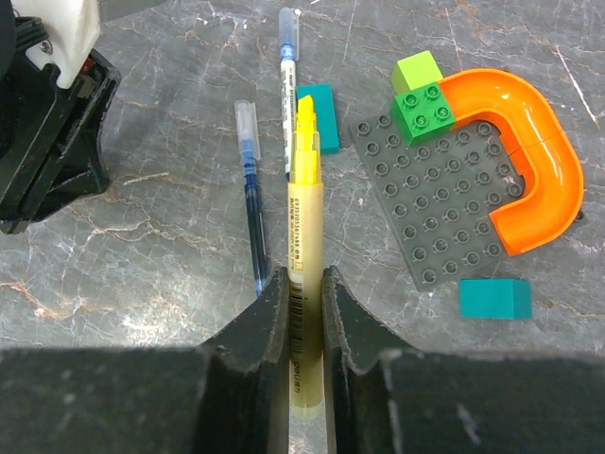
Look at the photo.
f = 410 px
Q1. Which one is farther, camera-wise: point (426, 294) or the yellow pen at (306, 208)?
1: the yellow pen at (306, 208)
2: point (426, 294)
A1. 2: point (426, 294)

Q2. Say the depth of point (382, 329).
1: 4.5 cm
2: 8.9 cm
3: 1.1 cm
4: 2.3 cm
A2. 2: 8.9 cm

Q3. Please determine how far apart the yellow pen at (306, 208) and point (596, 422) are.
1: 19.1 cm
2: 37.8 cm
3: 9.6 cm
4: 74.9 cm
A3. 3: 9.6 cm

